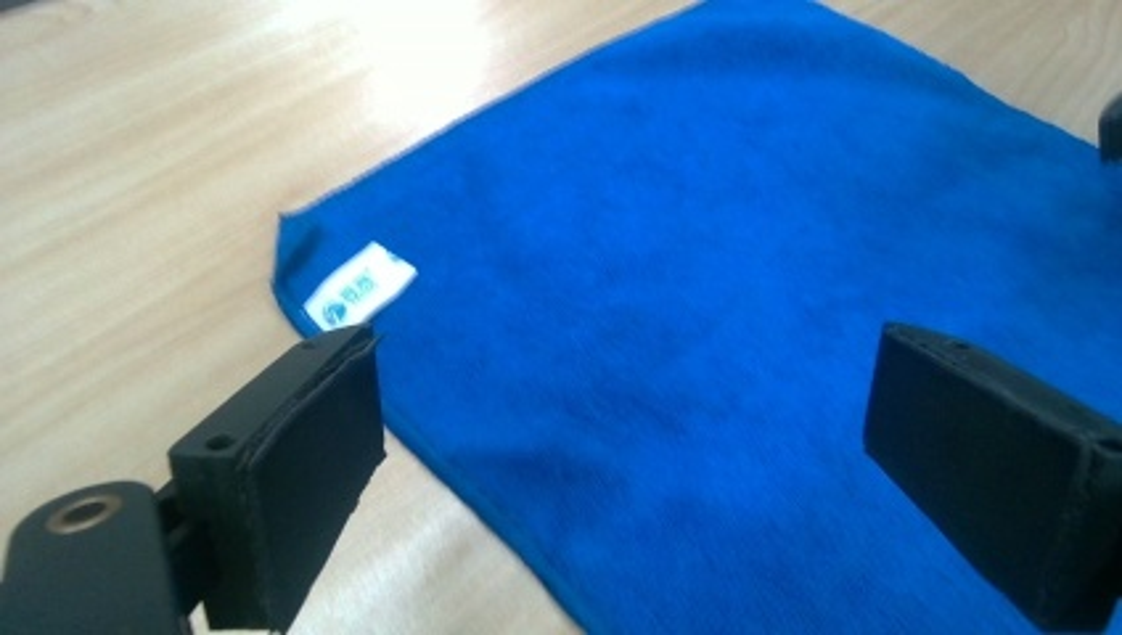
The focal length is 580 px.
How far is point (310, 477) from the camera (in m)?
0.07
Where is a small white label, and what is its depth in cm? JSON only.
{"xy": [371, 279], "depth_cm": 19.2}
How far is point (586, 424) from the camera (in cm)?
17.2
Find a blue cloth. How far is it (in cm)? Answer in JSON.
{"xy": [752, 189], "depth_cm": 22.7}
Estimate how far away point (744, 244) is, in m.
0.21
